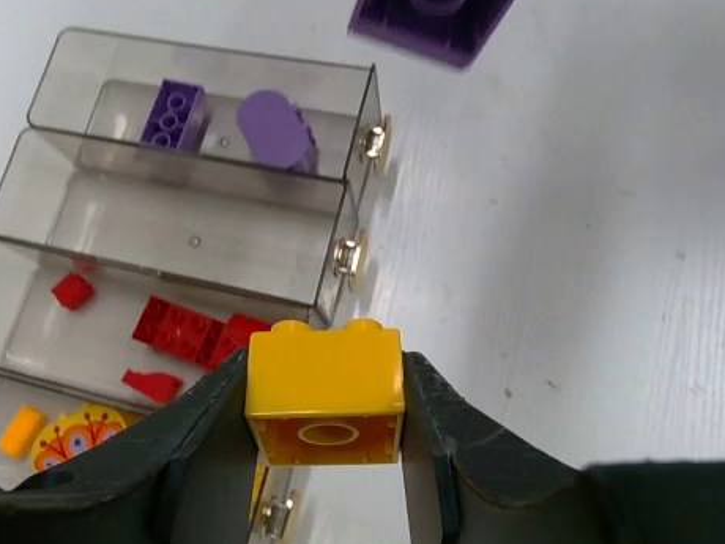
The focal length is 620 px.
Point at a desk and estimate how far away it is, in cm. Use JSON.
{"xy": [662, 305], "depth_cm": 39.0}
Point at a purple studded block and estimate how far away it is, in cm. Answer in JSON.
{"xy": [175, 115], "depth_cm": 44.2}
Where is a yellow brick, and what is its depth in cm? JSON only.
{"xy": [323, 396], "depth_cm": 12.0}
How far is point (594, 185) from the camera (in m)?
0.415
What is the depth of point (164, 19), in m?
0.489
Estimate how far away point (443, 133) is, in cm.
43.7
